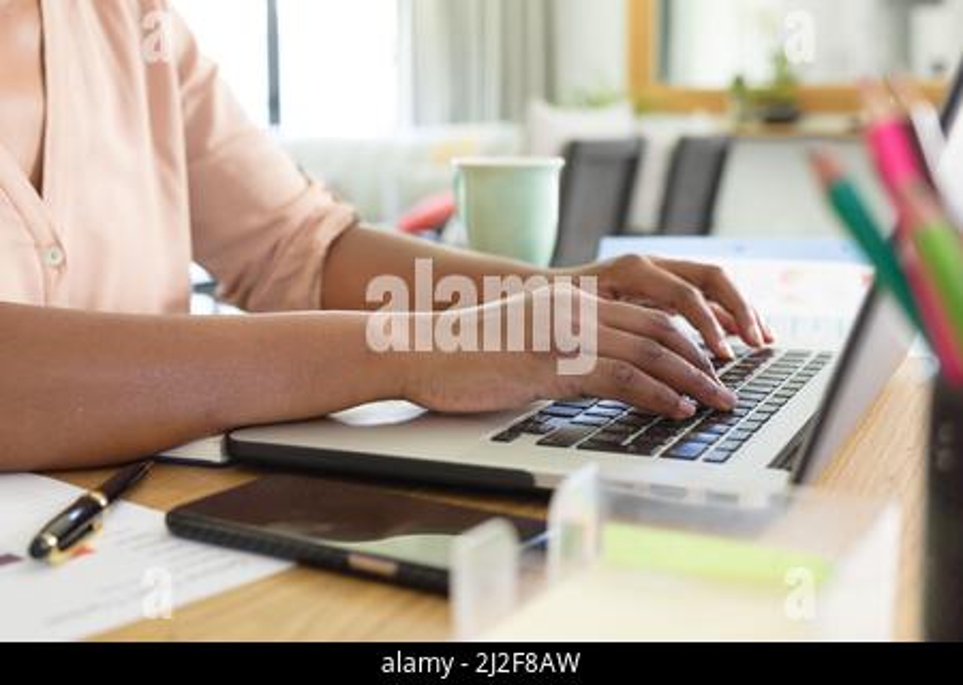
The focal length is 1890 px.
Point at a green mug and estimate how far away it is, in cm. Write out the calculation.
Position in the image: (510, 206)
Opposite edges: (474, 159), (551, 262)
Size in the image = √((551 - 474)² + (262 - 159)²) = 129 px
Actual size ≈ 10.2 cm
Depth = focal length · actual size / size in the image = 1890 · 10.2 / 129 = 149.4 cm
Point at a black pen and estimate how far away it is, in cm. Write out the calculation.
Position in the image: (84, 514)
Opposite edges: (33, 557), (150, 461)
Size in the image = √((150 - 33)² + (557 - 461)²) = 151 px
Actual size ≈ 7.6 cm
Depth = focal length · actual size / size in the image = 1890 · 7.6 / 151 = 95.1 cm
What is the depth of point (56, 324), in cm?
107.4
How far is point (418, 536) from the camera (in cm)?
91.1
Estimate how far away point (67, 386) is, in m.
1.056
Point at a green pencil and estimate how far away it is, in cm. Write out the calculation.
Position in the image: (865, 232)
Opposite edges: (816, 150), (925, 335)
Size in the image = √((925 - 816)² + (335 - 150)²) = 215 px
Actual size ≈ 8.2 cm
Depth = focal length · actual size / size in the image = 1890 · 8.2 / 215 = 72.1 cm
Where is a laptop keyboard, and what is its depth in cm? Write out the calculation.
Position in the image: (690, 435)
Opposite edges: (493, 439), (831, 358)
Size in the image = √((831 - 493)² + (439 - 358)²) = 348 px
Actual size ≈ 19.7 cm
Depth = focal length · actual size / size in the image = 1890 · 19.7 / 348 = 107.0 cm
